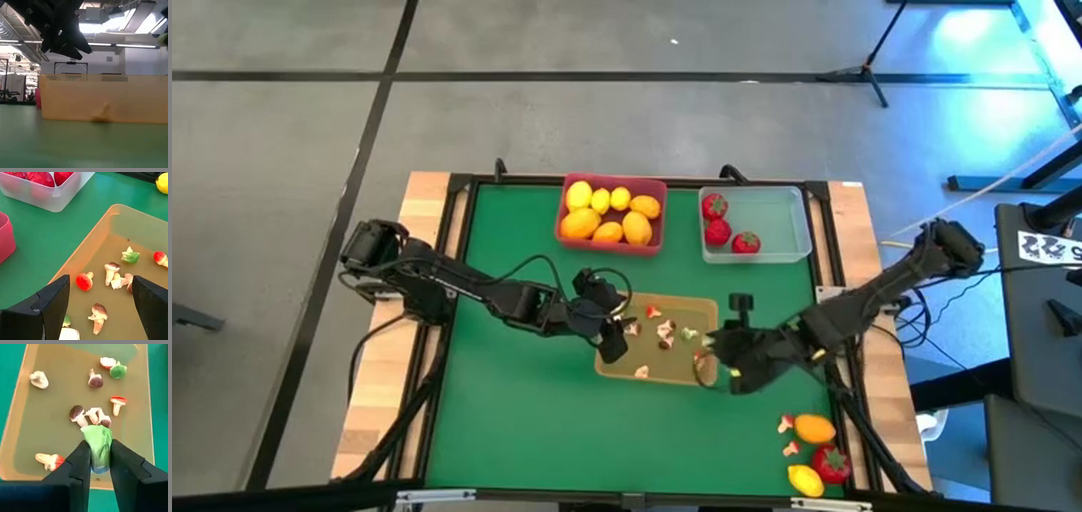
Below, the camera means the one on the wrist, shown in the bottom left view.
- left/right shift for the tan tray seen at <24, 425> (meters; count right as positive): -0.093
- sensor-to-tan tray seen at <24, 425> distance (meters): 0.236
